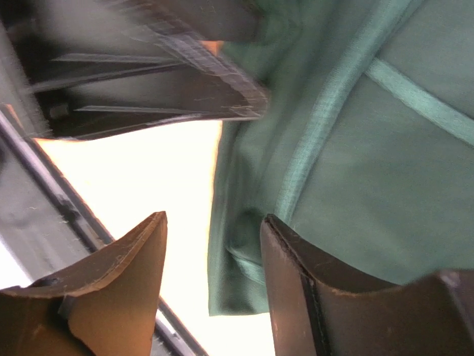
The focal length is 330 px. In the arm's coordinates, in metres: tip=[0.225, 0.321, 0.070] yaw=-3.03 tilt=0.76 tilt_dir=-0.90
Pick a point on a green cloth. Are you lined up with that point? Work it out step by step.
Green cloth: pixel (388, 156)
Where the gripper would land if lowered straight down: (256, 189)
Gap right in the picture ≈ 0.068 m
Gap up in the picture ≈ 0.026 m
Picture right, in the arm's axes = (cos(yaw), sin(yaw)) = (cos(-3.03), sin(-3.03)) = (-0.994, -0.111)
Picture up, in the arm's axes = (-sin(yaw), cos(yaw)) = (0.111, -0.994)
Move = gap right * picture right + gap up * picture up = 0.068 * (-0.994, -0.111) + 0.026 * (0.111, -0.994) = (-0.065, -0.033) m
New position = tip + move = (0.225, 0.321) + (-0.065, -0.033) = (0.160, 0.288) m
Length of the move = sqrt((-0.065)^2 + (-0.033)^2) = 0.073 m
Lined up (within 0.02 m)? 0.073 >= 0.02, so no
